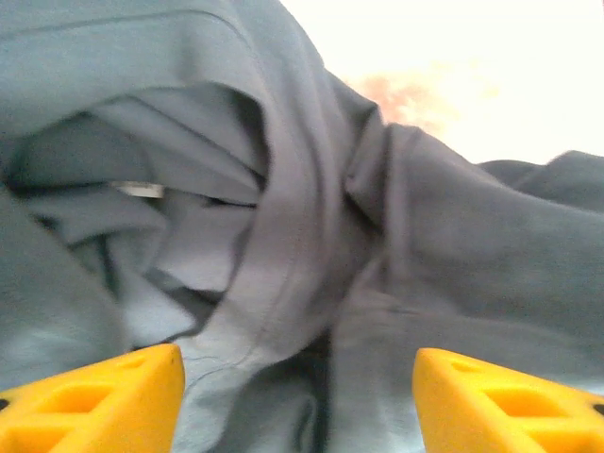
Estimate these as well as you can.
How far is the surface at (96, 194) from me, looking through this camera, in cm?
14.1cm.
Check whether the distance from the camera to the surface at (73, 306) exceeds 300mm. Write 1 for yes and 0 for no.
0
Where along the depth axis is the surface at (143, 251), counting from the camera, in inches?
6.0in.
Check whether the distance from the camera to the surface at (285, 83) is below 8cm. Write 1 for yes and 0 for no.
0
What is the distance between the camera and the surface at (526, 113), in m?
0.363m.
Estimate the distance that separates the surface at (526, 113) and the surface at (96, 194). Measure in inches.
15.3in.
